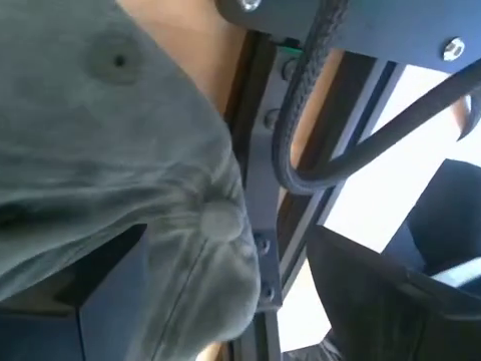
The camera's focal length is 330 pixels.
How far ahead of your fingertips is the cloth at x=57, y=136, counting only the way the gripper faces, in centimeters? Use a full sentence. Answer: The approach depth from the fingertips to the cloth at x=57, y=136 is about 0.6 centimeters.
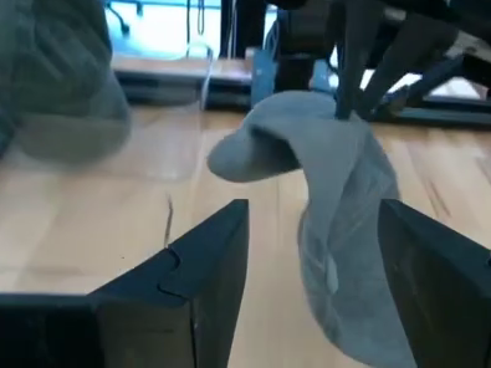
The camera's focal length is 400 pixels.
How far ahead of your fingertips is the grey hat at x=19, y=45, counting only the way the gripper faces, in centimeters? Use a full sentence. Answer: The approach depth from the fingertips to the grey hat at x=19, y=45 is about 27.8 centimeters.
